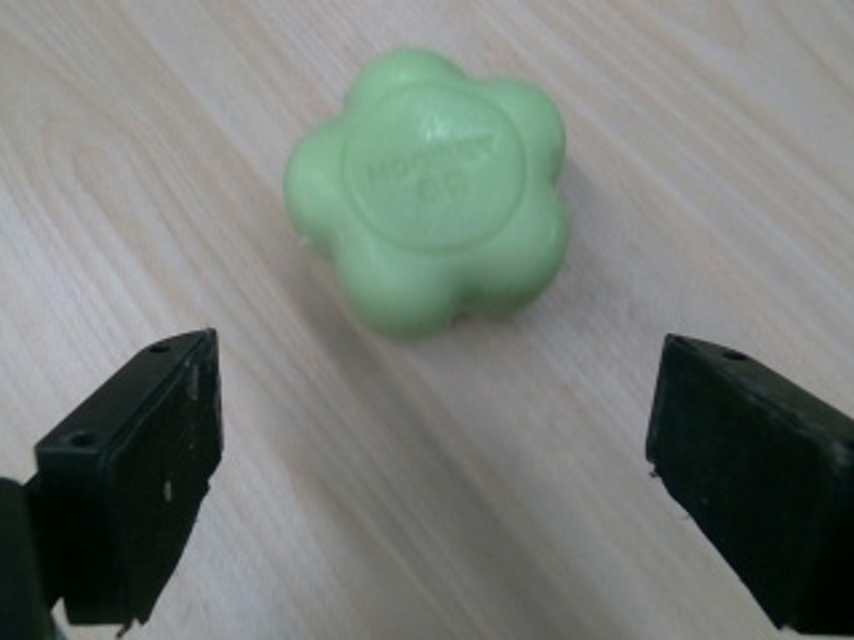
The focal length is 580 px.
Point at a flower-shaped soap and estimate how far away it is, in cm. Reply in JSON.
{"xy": [422, 204], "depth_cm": 11.8}
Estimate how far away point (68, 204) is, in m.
0.159
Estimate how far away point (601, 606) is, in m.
0.138
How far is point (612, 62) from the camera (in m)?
0.163
